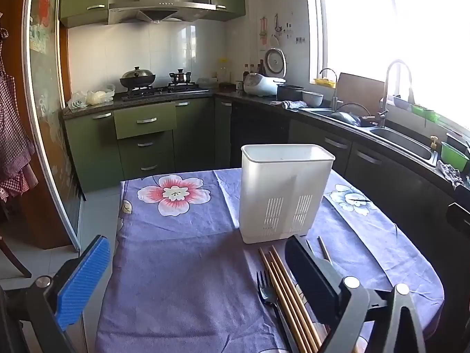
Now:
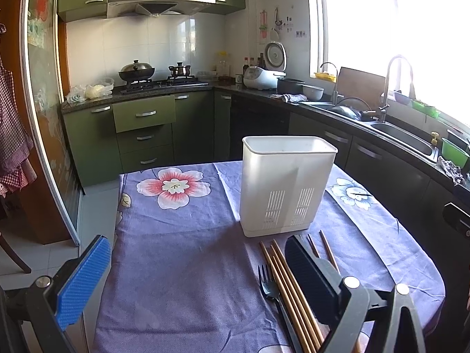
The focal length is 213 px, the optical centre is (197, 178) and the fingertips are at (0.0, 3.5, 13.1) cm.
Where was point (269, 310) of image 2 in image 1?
[267, 315]
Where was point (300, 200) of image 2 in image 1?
[299, 207]
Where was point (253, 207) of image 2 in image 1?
[252, 214]
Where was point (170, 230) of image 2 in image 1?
[171, 237]
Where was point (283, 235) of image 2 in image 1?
[282, 241]
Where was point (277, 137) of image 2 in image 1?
[276, 146]
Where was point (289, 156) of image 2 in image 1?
[287, 164]
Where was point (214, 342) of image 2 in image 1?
[213, 345]
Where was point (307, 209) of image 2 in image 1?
[306, 215]
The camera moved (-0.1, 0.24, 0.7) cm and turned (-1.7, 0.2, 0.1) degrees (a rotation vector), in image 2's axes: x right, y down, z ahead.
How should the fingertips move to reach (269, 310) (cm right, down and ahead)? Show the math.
In image 1: (267, 315)
Lens distortion: too large to triangulate
Estimated depth ≈ 22.6 cm
Right of the camera ≈ 9.4 cm
Down from the camera ≈ 17.0 cm
From the fingertips = (right, down, depth) − fingertips = (9.4, 17.0, 22.6) − (0.0, 3.5, 13.1) = (9.4, 13.5, 9.5) cm
Between the fingers? no
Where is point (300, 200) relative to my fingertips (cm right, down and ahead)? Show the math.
In image 1: (299, 207)
Lens distortion: too large to triangulate
Estimated depth ≈ 30.7 cm
Right of the camera ≈ 16.4 cm
Down from the camera ≈ 3.4 cm
From the fingertips = (right, down, depth) − fingertips = (16.4, 3.4, 30.7) − (0.0, 3.5, 13.1) = (16.4, -0.1, 17.6) cm
Between the fingers? no
